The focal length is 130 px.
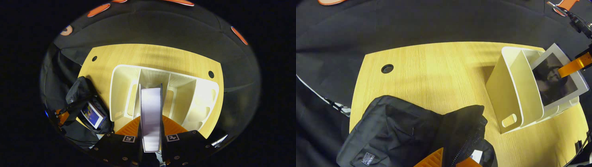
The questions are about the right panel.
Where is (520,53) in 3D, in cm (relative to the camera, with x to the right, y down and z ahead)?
(26.3, -12.7, 37.8)

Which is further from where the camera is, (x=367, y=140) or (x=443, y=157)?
(x=367, y=140)

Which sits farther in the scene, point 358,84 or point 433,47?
point 433,47

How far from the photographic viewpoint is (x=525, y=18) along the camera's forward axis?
0.47 metres

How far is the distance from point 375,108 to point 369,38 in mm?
405

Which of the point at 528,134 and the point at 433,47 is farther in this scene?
the point at 433,47

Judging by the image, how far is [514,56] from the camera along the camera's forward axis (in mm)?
402

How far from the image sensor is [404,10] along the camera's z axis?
0.41m

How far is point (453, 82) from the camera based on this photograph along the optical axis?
1.682 ft

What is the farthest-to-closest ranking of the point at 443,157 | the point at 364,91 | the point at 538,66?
the point at 364,91 → the point at 538,66 → the point at 443,157

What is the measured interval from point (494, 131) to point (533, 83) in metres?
0.23

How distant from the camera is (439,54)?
613 mm

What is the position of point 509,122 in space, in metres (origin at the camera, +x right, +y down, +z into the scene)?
(0.244, 0.155, 0.403)

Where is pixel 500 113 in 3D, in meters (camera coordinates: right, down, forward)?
(0.191, 0.108, 0.388)

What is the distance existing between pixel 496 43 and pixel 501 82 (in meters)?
0.45

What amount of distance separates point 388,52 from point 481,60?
489 mm

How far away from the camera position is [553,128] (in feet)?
1.29

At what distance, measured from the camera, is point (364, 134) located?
0.29m

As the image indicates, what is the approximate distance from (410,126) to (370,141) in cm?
13.5

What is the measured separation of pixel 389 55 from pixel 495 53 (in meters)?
0.56

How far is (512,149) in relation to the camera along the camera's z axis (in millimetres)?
353

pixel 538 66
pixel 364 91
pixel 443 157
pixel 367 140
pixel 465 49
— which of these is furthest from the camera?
pixel 465 49

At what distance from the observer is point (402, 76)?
20.80 inches
